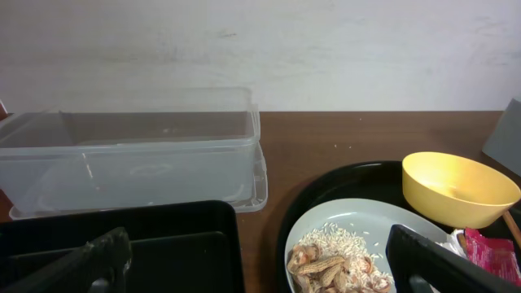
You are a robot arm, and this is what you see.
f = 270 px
**Question:** how far the tub at pixel 129,155 from gripper fingers
In mm, please. Number only.
**Answer:** 239

